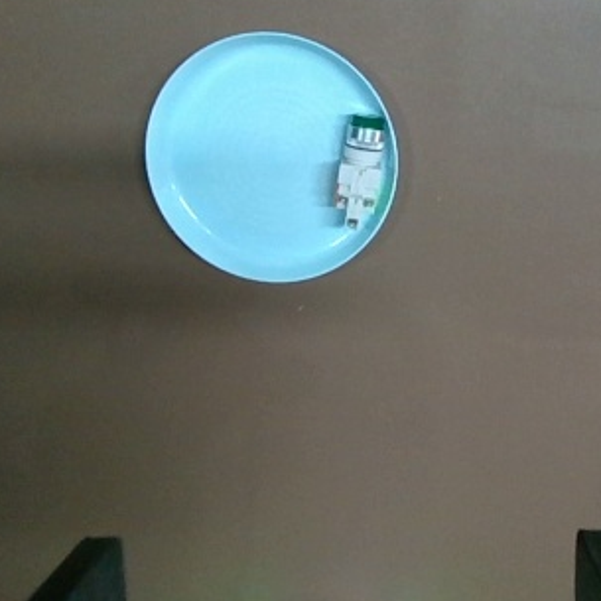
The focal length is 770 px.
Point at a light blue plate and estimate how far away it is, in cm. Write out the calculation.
Location: (245, 131)
Opposite edges: (146, 156), (397, 156)
Span in pixels = 397 - 146 = 251 px
Actual span ~ 18.4 cm
Distance from the camera = focal length * actual span / span in pixels = 770 * 18.4 / 251 = 56.4 cm
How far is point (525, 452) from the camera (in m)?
0.651
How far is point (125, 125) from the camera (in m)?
0.568
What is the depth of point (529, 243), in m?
0.595
